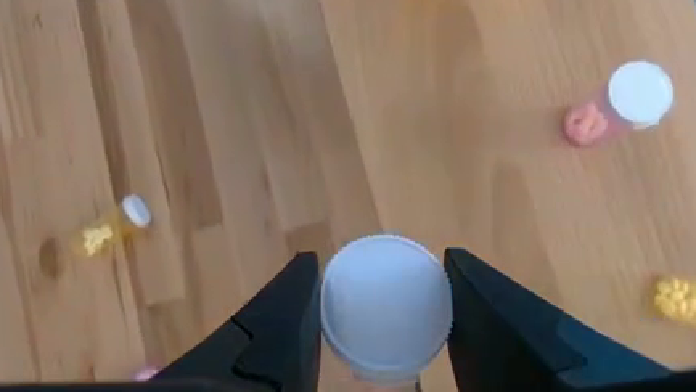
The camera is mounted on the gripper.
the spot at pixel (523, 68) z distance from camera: 0.276 m
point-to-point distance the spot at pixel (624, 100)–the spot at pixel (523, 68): 0.070 m
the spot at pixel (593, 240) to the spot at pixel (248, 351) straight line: 0.248 m
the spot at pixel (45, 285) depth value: 0.425 m
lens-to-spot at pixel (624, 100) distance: 0.215 m
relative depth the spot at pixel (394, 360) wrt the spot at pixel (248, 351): 0.028 m
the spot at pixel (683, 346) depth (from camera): 0.267 m
